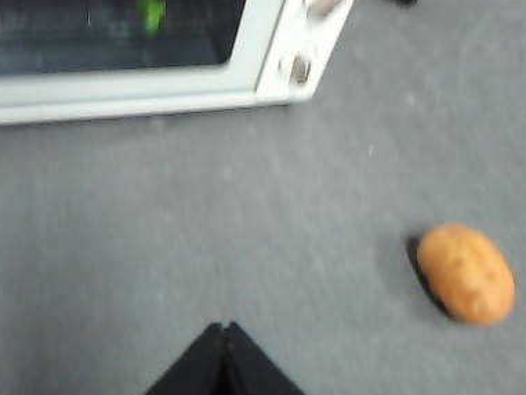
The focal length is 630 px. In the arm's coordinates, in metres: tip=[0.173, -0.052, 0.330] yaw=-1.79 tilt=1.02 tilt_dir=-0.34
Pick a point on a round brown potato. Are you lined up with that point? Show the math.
Round brown potato: at (465, 268)
Where the gripper would land if lowered straight down: below the picture
Gap right in the picture ≈ 0.252 m
Gap up in the picture ≈ 0.221 m
Picture right, in the arm's axes = (cos(yaw), sin(yaw)) = (cos(-1.79), sin(-1.79)) = (-0.217, -0.976)
Picture up, in the arm's axes = (-sin(yaw), cos(yaw)) = (0.976, -0.217)
Move = gap right · picture right + gap up · picture up = 0.252 · (-0.217, -0.976) + 0.221 · (0.976, -0.217) = (0.161, -0.294) m
Goal = tip + move = (0.173, -0.052) + (0.161, -0.294) = (0.334, -0.346) m
Length of the move = √(0.161² + (-0.294)²) = 0.335 m
Lined up (within 0.02 m)? 0.335 ≥ 0.02, so no
